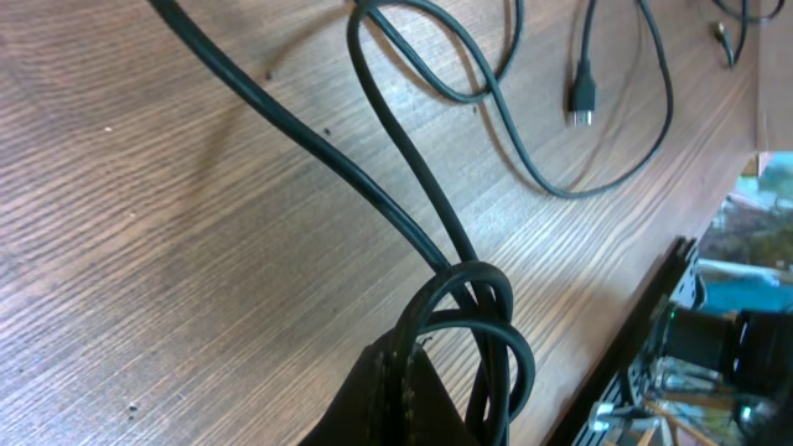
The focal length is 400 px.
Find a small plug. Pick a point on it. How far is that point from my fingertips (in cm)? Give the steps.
Where the fingertips would meet: at (393, 366), depth ≈ 9.5 cm
Small plug: at (582, 94), depth ≈ 32.9 cm
Ahead = object depth − fingertip depth = 32.9 − 9.5 = 23.4 cm
Right of the fingertips ≈ 15.4 cm
Down from the fingertips ≈ -14.1 cm
Straight-line distance = √(ahead² + right² + down²) = √(23.4² + 15.4² + (-14.1)²) = 31.4 cm
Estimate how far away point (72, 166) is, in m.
0.143
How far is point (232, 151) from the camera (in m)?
0.176
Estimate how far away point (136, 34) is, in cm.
14.9
